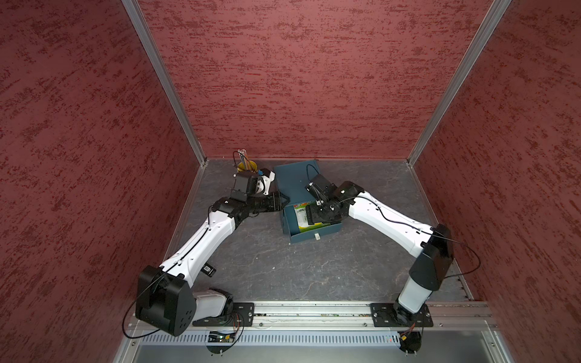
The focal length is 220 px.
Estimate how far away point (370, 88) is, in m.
0.947
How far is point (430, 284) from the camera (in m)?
0.474
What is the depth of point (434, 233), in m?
0.468
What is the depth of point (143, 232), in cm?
80.0
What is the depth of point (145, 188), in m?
0.808
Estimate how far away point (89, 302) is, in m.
0.594
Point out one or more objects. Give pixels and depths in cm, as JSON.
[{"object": "yellow pencil cup", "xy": [250, 165], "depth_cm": 107.9}]
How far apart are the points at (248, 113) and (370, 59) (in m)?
0.569
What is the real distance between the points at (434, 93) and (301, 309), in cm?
104.6
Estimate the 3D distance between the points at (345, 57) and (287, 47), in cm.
22.7
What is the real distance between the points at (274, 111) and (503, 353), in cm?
121.5
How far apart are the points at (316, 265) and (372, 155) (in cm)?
71.4
